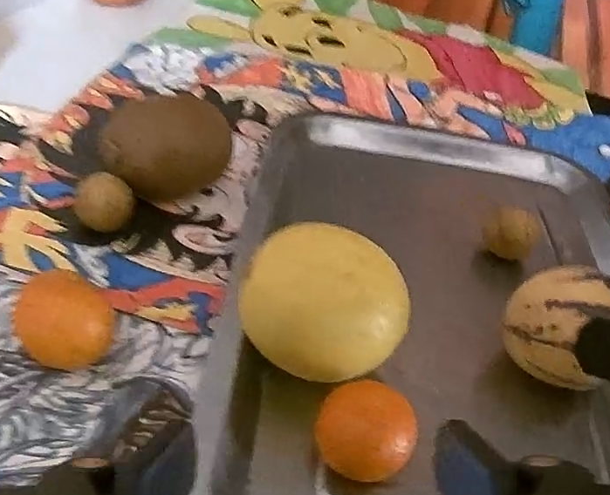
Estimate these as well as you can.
Looking at this photo, what's the depth of the small brown fruit at [511, 232], in inches?
=> approx. 12.1 inches
From the camera, how far is the brown oval fruit at [167, 146], in inches?
=> approx. 11.5 inches
What's the depth of the big yellow fruit at [324, 312] in this frame, in inches?
=> approx. 8.4 inches
The steel tray at [398, 194] is it farther from camera than the small brown ball at [106, 201]? Yes or no?
=> yes
Judge whether the point at [102, 178] lies more than 6 inches away from the camera. Yes or no?
=> yes
depth of the point at [56, 245] relative to the point at [265, 293], how much more
Give it in inches.
=> approx. 2.0 inches
What's the camera's distance to the point at [388, 103], in inches?
=> approx. 16.8 inches
Work out how far the striped melon at [559, 326] is from the camera's viewpoint. Give it in inches.
=> approx. 9.0 inches
